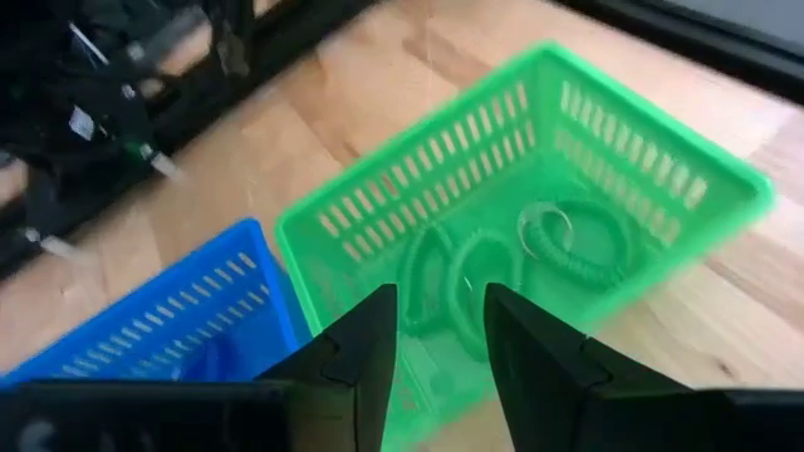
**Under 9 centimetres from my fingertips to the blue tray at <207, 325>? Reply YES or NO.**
NO

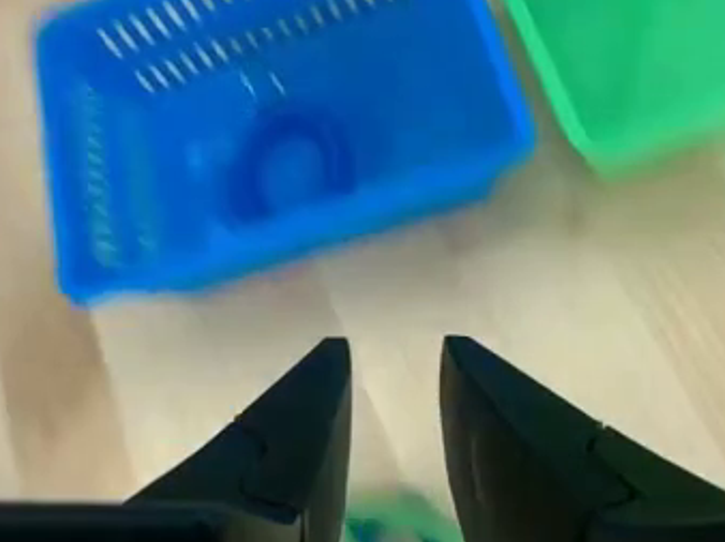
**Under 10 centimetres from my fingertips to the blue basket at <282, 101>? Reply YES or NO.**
NO

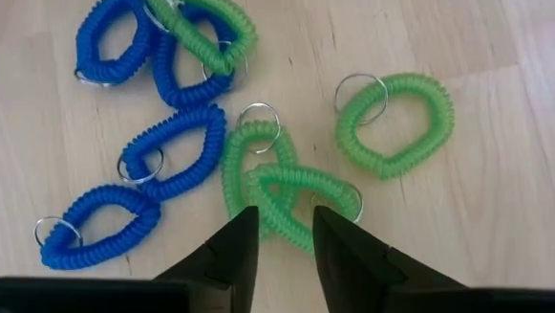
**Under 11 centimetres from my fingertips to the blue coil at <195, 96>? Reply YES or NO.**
YES

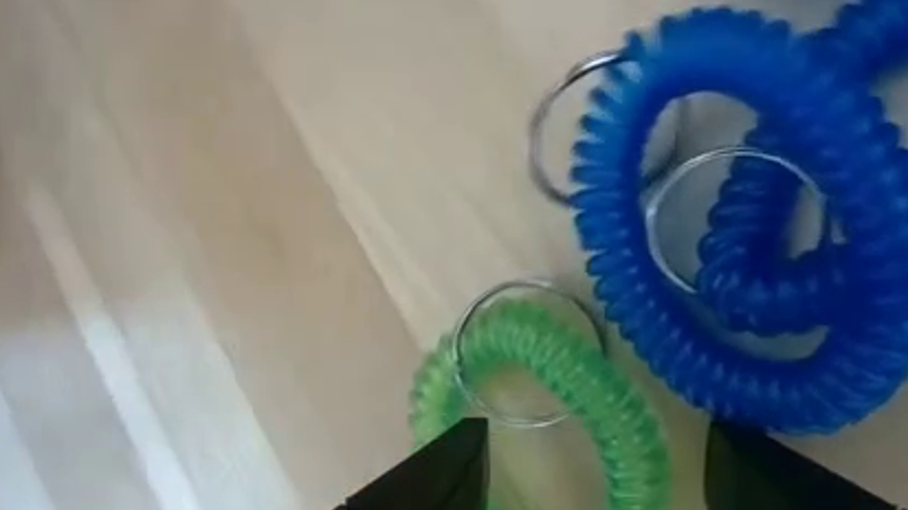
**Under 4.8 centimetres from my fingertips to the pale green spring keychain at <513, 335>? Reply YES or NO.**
YES

